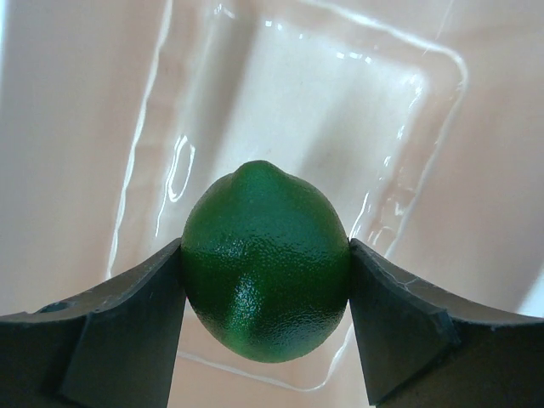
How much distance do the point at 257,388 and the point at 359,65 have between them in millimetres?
291

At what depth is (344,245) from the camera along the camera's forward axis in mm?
129

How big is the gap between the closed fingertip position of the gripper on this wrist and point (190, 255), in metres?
0.039

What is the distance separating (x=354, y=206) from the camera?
25.6 cm

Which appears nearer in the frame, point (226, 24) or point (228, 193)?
point (228, 193)

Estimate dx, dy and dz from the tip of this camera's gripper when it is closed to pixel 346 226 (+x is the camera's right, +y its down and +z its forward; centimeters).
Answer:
(6.0, 0.0, 11.1)

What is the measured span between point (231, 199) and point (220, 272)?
26mm

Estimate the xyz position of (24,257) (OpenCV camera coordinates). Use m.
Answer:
(-0.212, 0.044, 0.281)

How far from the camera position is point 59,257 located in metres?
0.279

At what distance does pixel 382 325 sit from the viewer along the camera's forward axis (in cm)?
10.0

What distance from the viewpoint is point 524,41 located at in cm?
21.9

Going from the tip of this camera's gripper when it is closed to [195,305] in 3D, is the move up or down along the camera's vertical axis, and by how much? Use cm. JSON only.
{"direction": "down", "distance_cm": 2.2}

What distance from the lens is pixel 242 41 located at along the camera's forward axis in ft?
0.743

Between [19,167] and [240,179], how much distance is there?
23.3 cm

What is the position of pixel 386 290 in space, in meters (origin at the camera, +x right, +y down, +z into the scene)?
(0.033, 0.025, 0.095)

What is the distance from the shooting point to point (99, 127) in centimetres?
24.7

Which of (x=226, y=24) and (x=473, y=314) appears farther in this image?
(x=226, y=24)

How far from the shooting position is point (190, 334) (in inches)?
11.59

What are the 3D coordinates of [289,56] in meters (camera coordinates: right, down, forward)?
(0.012, -0.103, 0.228)

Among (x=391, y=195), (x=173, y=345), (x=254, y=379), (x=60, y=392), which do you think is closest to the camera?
(x=60, y=392)

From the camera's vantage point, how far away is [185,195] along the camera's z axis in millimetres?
259

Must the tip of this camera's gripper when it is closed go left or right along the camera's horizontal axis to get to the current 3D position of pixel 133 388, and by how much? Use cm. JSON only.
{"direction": "left", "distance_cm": 3.4}

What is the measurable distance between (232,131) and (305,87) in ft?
0.199

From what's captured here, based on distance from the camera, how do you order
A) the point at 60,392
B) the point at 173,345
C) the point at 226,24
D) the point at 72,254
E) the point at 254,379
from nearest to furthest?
1. the point at 60,392
2. the point at 173,345
3. the point at 226,24
4. the point at 72,254
5. the point at 254,379

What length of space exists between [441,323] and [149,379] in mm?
81

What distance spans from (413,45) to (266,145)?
0.121m

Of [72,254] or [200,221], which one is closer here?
[200,221]
